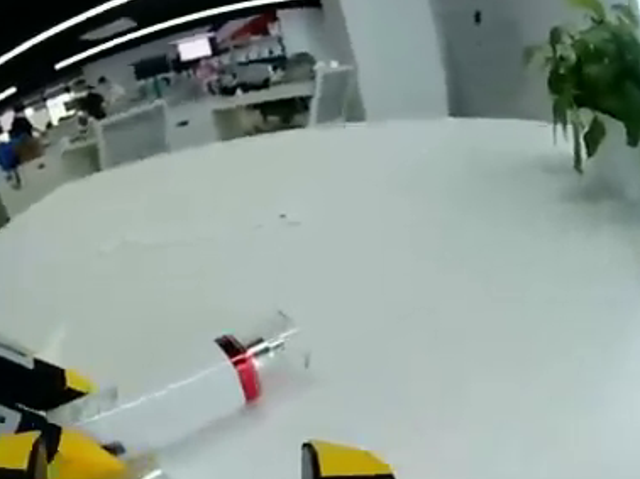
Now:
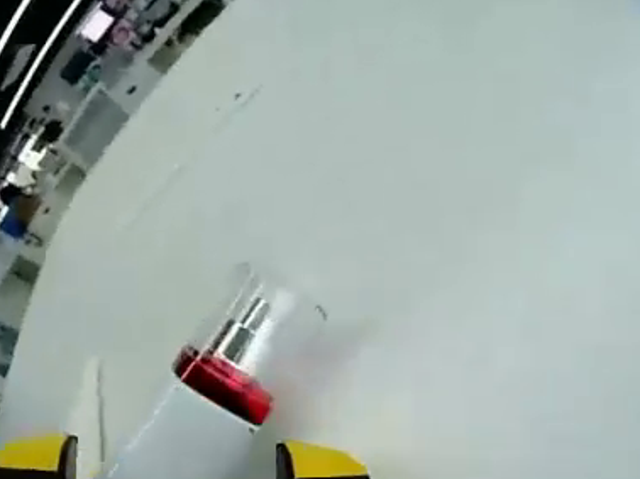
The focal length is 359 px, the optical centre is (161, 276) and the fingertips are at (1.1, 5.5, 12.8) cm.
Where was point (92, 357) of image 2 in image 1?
[56, 326]
